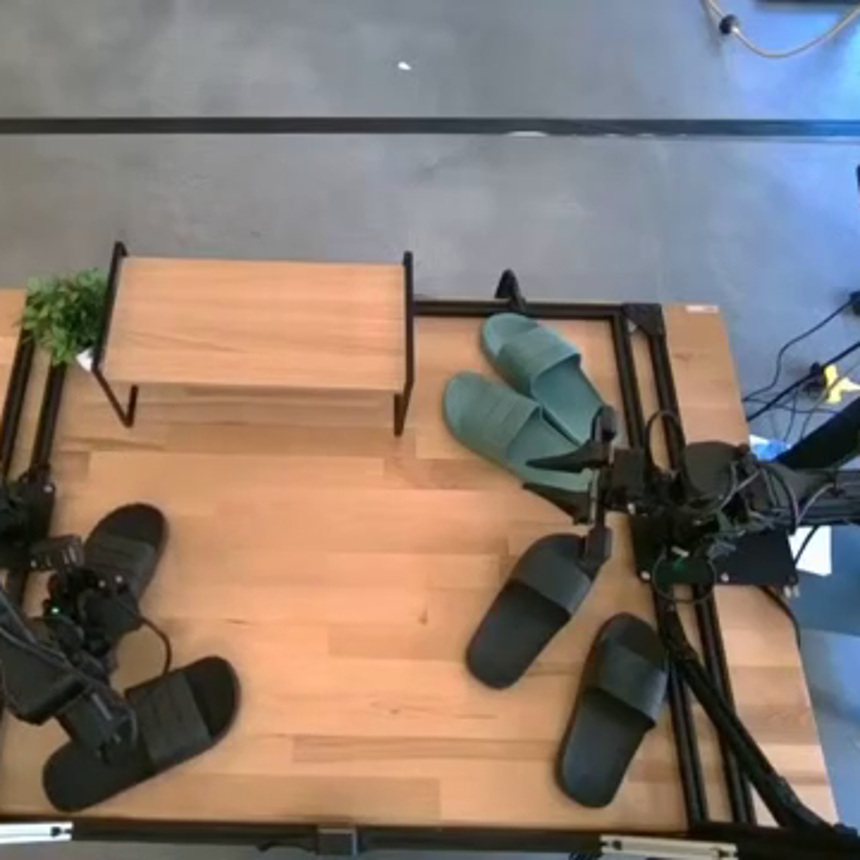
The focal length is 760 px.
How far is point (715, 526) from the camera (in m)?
0.91
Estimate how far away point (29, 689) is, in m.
0.71
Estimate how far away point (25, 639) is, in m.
0.70
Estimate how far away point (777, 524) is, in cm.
92.7
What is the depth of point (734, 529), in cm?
90.1
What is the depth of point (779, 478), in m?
0.85
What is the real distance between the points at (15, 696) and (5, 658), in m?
0.04
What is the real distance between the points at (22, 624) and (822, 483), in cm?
86.4
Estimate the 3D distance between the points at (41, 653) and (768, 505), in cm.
77.0
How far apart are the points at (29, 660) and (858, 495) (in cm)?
89.9
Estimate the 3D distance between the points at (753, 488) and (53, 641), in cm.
75.6
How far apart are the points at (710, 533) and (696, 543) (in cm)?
2.3
